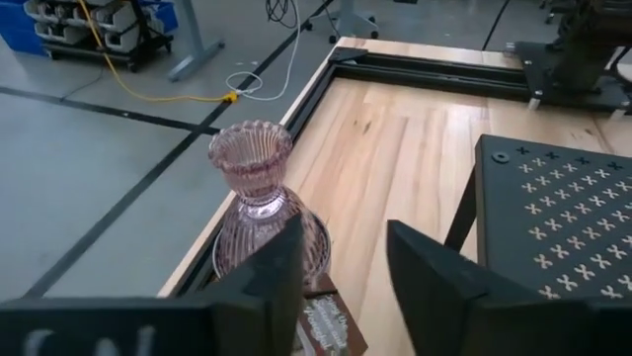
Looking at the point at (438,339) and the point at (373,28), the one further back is the point at (373,28).
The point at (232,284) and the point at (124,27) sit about 2.9 m from each other.
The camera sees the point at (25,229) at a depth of 1.4 m.
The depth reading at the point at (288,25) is 3.1 m.
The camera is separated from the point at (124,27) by 2.3 m.
